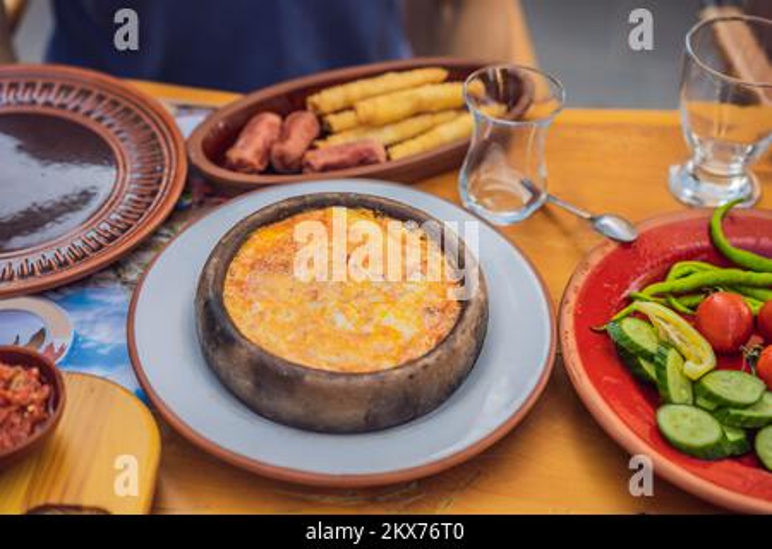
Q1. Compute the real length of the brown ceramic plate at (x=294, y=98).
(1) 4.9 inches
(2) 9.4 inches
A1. 2

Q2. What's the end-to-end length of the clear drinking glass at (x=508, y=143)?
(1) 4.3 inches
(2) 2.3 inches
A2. 1

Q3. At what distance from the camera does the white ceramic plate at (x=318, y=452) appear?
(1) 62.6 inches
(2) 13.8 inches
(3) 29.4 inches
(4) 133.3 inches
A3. 3

